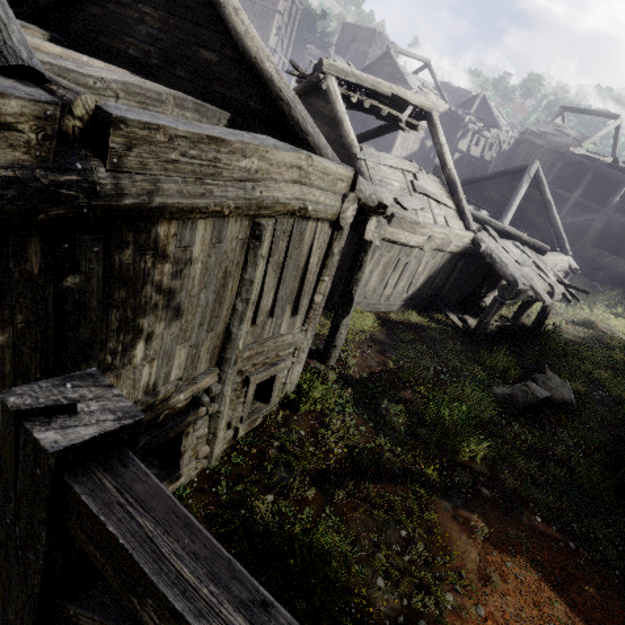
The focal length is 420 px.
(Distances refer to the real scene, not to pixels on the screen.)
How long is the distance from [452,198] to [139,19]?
11.2 metres

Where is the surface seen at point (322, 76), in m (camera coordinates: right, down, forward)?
(0.34, -7.52, 13.70)

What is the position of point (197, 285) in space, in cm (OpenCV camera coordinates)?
(-128, -29, 474)

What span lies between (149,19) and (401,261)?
898cm

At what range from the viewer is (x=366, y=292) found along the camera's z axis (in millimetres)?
13638

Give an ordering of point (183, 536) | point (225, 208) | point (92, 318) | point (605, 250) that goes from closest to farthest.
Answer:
point (183, 536) → point (92, 318) → point (225, 208) → point (605, 250)

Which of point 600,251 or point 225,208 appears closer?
point 225,208

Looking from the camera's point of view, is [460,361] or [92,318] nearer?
[92,318]

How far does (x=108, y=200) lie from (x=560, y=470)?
11.0 m

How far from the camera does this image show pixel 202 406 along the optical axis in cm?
587

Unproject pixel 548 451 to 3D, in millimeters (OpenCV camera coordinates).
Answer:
(6102, 3591, 10573)

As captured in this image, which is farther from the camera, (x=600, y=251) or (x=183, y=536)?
(x=600, y=251)

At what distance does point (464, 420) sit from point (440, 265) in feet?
21.3

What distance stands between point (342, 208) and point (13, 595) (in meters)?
6.09

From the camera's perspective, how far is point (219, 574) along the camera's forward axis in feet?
3.55

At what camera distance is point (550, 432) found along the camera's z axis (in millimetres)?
11355

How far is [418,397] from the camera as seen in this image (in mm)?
10740

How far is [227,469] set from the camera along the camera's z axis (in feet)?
22.9

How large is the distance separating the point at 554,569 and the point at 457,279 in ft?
35.1

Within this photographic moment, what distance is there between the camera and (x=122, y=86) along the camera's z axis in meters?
5.41

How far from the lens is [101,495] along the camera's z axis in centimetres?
116

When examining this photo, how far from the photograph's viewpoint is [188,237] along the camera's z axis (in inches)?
169

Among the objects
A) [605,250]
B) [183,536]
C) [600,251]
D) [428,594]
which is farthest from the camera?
[605,250]
